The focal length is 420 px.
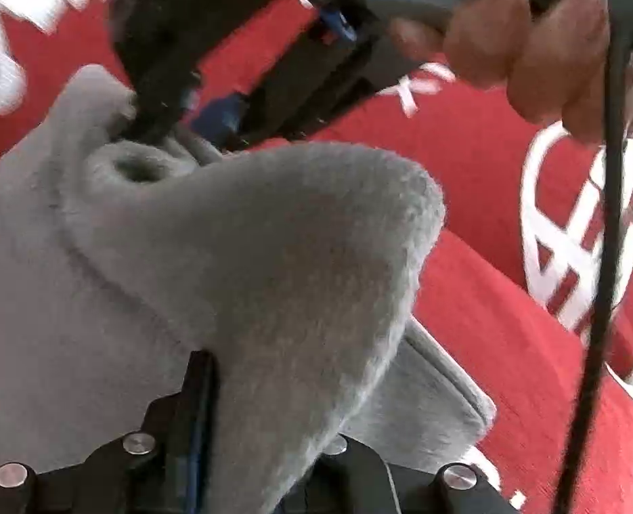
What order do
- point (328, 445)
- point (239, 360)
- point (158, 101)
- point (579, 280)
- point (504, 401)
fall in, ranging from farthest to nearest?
point (579, 280)
point (504, 401)
point (158, 101)
point (239, 360)
point (328, 445)

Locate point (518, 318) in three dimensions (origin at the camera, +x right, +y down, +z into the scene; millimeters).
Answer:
(132, 39, 246)

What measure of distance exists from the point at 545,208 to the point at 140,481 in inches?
13.17

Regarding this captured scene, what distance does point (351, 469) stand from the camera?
0.245 feet

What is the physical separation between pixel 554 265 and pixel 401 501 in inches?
10.73

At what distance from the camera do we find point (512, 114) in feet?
1.181

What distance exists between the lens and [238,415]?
0.094m

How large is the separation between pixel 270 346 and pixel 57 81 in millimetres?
275

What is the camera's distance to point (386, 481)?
0.071m

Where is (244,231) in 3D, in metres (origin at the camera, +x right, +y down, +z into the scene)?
(-0.020, -0.007, 0.116)

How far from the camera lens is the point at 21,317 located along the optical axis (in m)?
0.147

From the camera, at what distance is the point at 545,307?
0.892 feet

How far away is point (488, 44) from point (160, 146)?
0.386 ft

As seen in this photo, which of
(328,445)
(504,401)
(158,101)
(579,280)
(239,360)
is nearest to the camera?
(328,445)

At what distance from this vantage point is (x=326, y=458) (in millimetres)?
80

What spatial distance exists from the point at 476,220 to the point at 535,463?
0.593 feet

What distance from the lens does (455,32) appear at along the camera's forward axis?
0.299 ft

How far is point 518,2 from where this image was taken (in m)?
0.078

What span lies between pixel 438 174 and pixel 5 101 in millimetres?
336

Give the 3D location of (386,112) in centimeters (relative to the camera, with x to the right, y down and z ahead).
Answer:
(6.7, -13.0, 36.3)

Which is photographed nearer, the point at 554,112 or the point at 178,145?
the point at 554,112

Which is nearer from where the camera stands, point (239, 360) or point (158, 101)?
point (239, 360)
